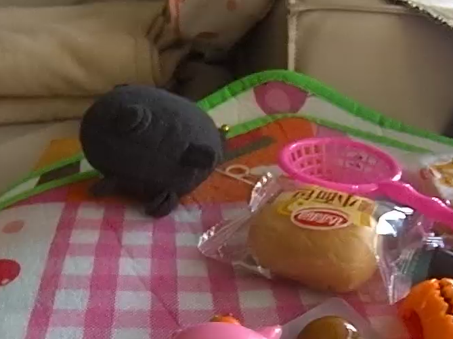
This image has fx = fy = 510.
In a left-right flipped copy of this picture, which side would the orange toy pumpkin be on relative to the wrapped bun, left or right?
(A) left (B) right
A

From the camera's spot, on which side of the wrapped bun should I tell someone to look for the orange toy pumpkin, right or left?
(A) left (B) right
B

